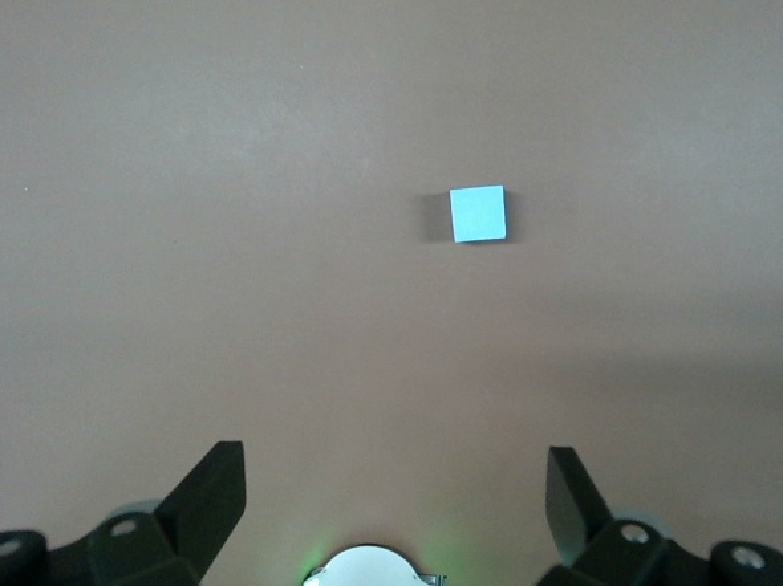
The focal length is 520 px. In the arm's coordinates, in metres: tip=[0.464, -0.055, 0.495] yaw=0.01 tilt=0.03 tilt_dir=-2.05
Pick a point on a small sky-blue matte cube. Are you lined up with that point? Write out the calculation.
Small sky-blue matte cube: at (475, 206)
Where the gripper would land: (427, 285)
Gap right in the image ≈ 0.058 m
Gap up in the image ≈ 0.097 m
Image right, in the arm's axes = (cos(yaw), sin(yaw)) = (cos(0.01), sin(0.01)) = (1.000, 0.010)
Image up, in the arm's axes = (-sin(yaw), cos(yaw)) = (-0.010, 1.000)
Move = gap right × image right + gap up × image up = 0.058 × (1.000, 0.010) + 0.097 × (-0.010, 1.000) = (0.057, 0.098) m
Goal = tip + move = (0.464, -0.055) + (0.057, 0.098) = (0.521, 0.043) m
Distance to move = √(0.057² + 0.098²) = 0.113 m
Lined up (within 0.02 m)? 0.113 ≥ 0.02, so no
